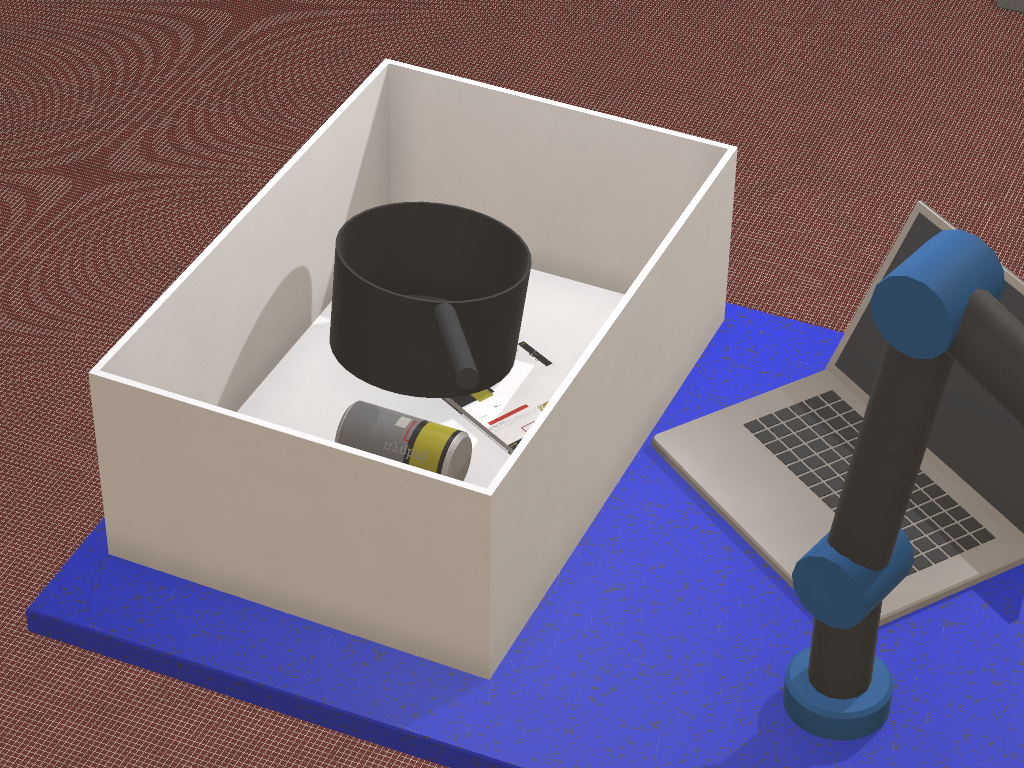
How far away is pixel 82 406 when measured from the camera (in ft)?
12.39

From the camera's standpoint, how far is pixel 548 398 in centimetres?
268.0

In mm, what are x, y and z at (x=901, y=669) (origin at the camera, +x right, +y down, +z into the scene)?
(355, 261, 2396)

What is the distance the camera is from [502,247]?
273.3 centimetres

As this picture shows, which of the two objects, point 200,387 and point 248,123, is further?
point 248,123

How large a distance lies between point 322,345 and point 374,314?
170 mm

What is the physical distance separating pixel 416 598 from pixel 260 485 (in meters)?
0.17

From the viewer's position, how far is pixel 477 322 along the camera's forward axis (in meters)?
2.61

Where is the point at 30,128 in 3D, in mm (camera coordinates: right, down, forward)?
(-797, -423, 4347)

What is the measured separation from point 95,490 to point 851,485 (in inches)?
66.65

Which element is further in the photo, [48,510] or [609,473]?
[48,510]

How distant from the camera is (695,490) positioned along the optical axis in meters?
2.59

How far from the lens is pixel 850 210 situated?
13.740ft

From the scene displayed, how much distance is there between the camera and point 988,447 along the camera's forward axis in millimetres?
2556

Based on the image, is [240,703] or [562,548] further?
[240,703]

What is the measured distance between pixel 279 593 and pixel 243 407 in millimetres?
304

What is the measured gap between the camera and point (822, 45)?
458.5cm
